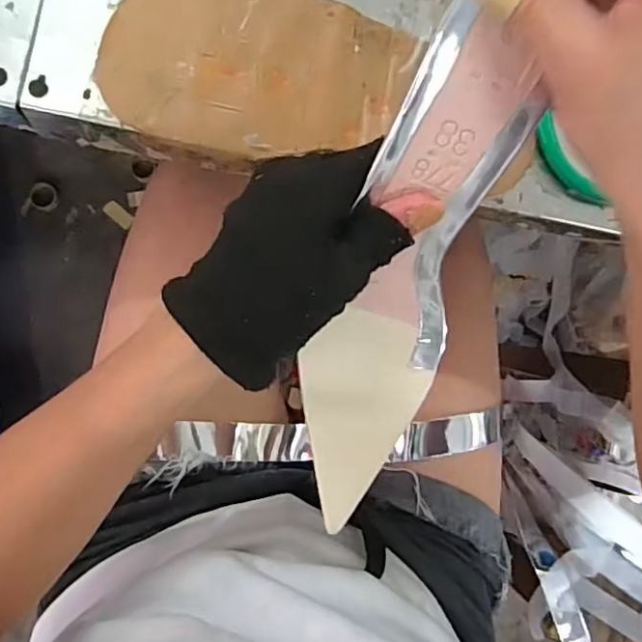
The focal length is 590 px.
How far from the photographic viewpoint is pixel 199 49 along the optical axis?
33.3 centimetres

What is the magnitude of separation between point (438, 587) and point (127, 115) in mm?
379

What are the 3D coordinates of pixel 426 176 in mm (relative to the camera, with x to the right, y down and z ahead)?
(44, -60, 242)

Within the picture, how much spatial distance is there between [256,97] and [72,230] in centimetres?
78.5

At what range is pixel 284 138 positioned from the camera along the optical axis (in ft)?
1.096

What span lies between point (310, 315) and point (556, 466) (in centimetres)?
52.5

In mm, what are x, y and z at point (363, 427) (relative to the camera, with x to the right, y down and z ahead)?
(21, 53, 295)

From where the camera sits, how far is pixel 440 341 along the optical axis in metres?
0.292

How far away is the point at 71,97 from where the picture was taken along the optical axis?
326 millimetres

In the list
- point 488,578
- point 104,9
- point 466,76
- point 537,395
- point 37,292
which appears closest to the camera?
point 466,76

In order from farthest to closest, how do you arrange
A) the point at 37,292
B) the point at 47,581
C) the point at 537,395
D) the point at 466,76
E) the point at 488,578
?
the point at 37,292, the point at 537,395, the point at 488,578, the point at 47,581, the point at 466,76

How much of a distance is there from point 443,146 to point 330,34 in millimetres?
147

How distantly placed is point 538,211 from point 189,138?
210 millimetres

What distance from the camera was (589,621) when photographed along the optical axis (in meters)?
0.625

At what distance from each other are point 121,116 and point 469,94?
200mm

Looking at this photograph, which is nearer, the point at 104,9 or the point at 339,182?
the point at 339,182

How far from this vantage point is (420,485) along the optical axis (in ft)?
1.501

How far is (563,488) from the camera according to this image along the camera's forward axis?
0.651m

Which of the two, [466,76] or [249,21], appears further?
[249,21]

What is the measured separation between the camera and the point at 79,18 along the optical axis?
327 mm

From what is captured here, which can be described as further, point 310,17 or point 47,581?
point 310,17

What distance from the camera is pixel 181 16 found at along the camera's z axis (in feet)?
1.088

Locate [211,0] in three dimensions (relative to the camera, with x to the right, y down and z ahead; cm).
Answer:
(-6.2, -18.3, 33.1)
